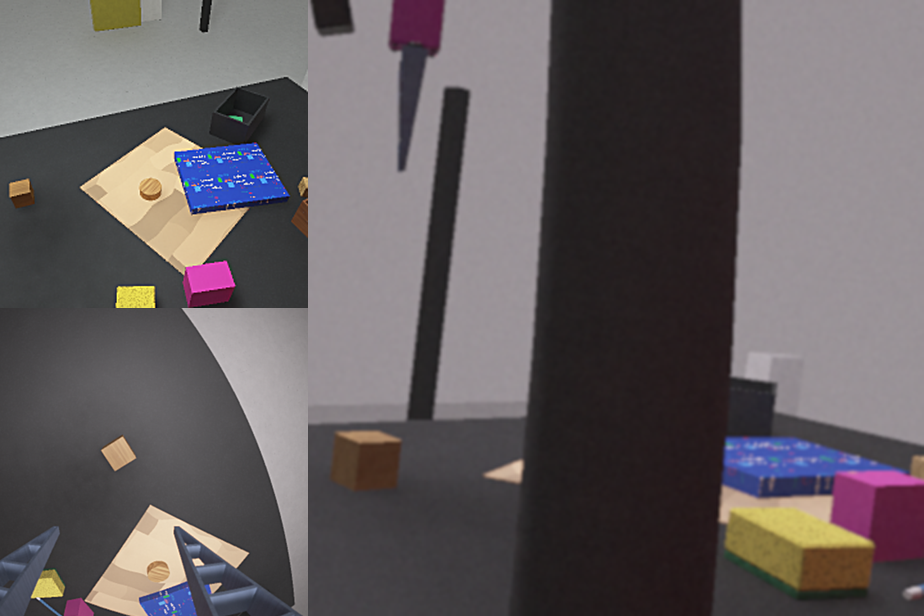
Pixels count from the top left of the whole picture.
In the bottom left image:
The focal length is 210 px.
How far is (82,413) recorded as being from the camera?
0.330m

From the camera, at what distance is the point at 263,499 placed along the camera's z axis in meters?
0.424

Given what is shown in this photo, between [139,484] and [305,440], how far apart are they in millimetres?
1562

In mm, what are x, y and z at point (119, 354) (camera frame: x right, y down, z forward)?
(-55, -180, 318)

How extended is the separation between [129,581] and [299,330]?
1910 mm

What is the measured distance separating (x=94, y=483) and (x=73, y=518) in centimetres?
8.4

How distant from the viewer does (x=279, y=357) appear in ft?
3.822

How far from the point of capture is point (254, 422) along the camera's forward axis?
1238mm

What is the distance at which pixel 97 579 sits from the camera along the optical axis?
1.336 ft

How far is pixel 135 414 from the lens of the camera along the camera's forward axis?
13.56 inches

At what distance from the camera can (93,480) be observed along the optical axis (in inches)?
14.08

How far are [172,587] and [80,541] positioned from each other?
0.797 feet

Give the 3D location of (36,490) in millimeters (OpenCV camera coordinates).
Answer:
(-217, 50, 345)

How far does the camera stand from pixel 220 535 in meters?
0.427

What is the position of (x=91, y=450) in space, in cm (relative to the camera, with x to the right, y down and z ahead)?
(-10.6, -2.1, 34.6)

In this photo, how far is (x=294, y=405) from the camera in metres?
1.259
